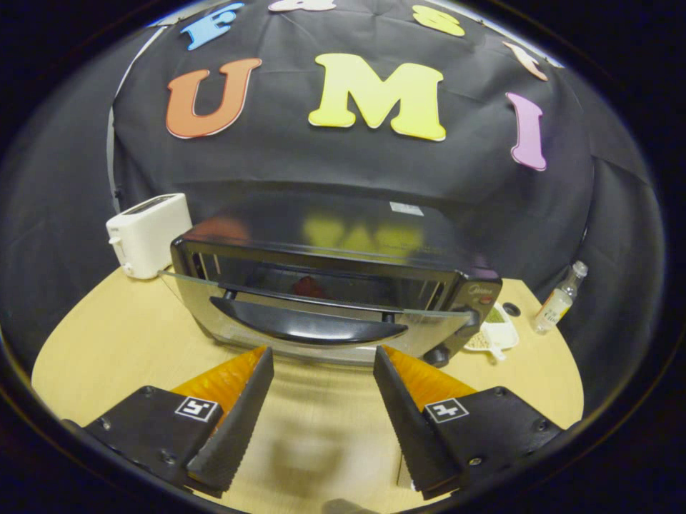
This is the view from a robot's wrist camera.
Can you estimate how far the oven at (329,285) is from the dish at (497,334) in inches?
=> 13.4 in
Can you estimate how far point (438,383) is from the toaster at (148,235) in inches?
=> 21.2 in
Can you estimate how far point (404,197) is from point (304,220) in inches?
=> 15.2 in
